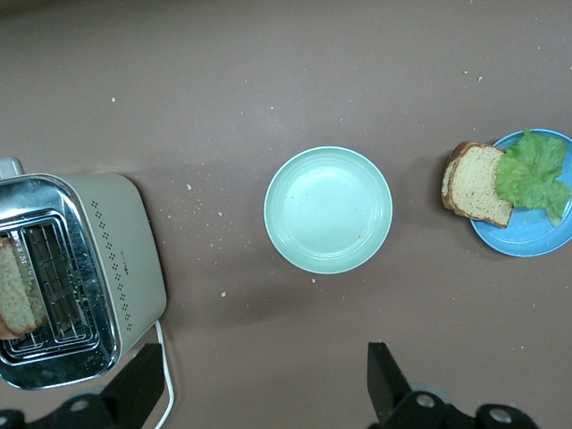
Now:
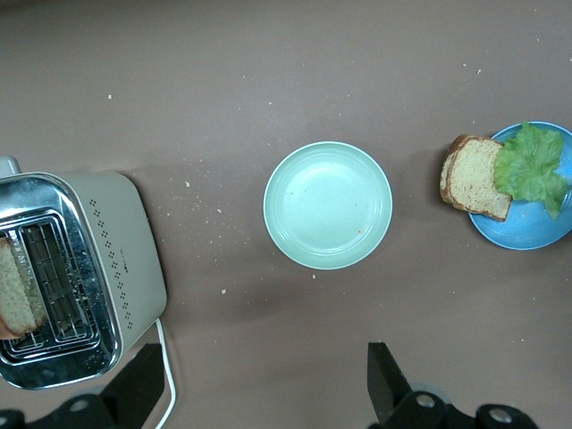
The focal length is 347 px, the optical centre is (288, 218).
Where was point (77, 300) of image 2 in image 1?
[77, 301]
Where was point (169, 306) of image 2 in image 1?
[168, 308]
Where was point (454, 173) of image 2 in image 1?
[456, 180]
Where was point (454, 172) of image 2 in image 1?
[456, 178]
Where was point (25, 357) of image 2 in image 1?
[24, 357]
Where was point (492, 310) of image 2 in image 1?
[492, 317]
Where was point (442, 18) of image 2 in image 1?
[445, 25]
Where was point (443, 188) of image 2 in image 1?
[445, 194]
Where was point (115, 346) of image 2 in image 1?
[114, 347]
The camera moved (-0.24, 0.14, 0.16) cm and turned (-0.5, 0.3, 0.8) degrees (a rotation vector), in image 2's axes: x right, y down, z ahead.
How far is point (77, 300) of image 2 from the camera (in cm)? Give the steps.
In image 1: (77, 301)
Lens distortion: small
Corrected for the turn = (77, 301) rotated by (0.5, -0.3, -0.8) degrees = (76, 301)
Disparity in x = 76 − 77 = -1 px, too small to triangulate
Depth ≈ 38.5 cm
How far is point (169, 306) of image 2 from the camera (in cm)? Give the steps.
In image 1: (168, 308)
Lens distortion: small
Corrected for the turn = (168, 308) rotated by (0.5, -0.3, -0.8) degrees = (167, 307)
Disparity in x = 167 − 169 = -2 px, too small to triangulate
Depth ≈ 57.6 cm
